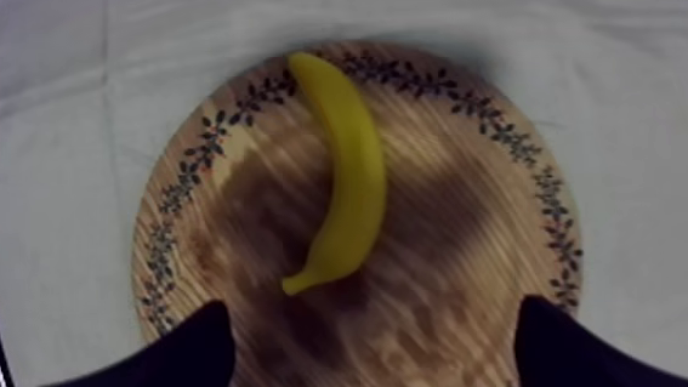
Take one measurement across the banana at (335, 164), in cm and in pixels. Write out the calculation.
Actual span ≈ 12.7 cm
Edge pixels: (332, 279), (339, 69)
Span in pixels = sqrt((339 - 332)^2 + (279 - 69)^2) = 210 px
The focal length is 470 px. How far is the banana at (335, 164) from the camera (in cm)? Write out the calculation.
Distance = focal length * actual span / span in pixels = 470 * 12.7 / 210 = 28.4 cm
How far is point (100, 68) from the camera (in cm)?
27.9
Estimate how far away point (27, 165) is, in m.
0.27
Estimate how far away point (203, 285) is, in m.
0.29
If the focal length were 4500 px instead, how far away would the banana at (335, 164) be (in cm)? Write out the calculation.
Distance = focal length * actual span / span in pixels = 4500 * 12.7 / 210 = 272.1 cm
